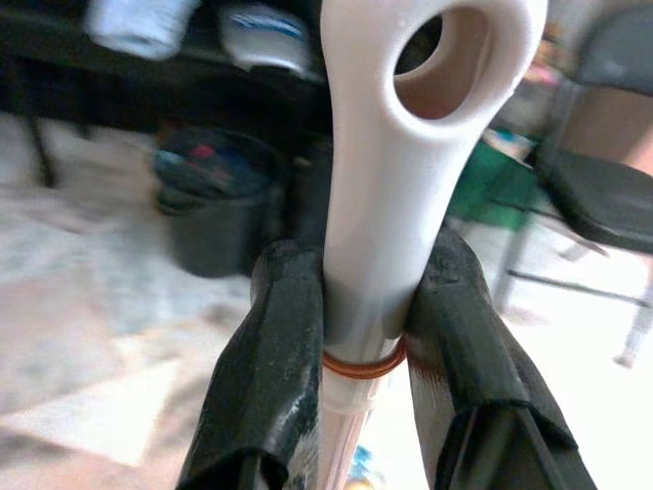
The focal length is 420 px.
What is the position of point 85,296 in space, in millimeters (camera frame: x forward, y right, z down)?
(894, -513, 110)

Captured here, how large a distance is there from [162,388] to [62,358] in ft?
0.665

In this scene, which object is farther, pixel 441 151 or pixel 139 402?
pixel 139 402

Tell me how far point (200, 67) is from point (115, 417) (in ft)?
2.295

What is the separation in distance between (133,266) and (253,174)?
14.11 inches

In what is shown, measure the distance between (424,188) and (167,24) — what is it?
0.935 meters

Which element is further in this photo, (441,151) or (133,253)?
(133,253)

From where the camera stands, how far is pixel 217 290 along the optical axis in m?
0.979

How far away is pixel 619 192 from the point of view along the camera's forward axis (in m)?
0.958

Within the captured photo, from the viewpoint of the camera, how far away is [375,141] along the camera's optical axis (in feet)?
0.202

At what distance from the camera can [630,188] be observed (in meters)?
0.987

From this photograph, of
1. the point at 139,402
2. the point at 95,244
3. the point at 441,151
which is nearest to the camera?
the point at 441,151

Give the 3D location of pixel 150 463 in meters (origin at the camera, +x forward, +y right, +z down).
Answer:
(0.722, -0.303, 0.376)

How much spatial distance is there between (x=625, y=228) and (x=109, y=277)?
3.614 feet

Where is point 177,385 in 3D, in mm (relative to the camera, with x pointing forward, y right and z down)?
(817, -289, 274)

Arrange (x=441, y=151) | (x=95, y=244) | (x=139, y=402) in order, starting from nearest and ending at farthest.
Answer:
(x=441, y=151), (x=139, y=402), (x=95, y=244)

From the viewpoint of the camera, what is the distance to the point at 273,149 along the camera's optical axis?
3.177ft

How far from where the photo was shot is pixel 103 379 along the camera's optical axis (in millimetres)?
801

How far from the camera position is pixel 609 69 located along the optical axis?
939 millimetres

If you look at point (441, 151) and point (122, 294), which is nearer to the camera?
point (441, 151)

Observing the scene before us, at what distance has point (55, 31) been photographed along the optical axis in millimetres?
813

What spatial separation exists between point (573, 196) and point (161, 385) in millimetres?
939

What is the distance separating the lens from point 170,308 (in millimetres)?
921
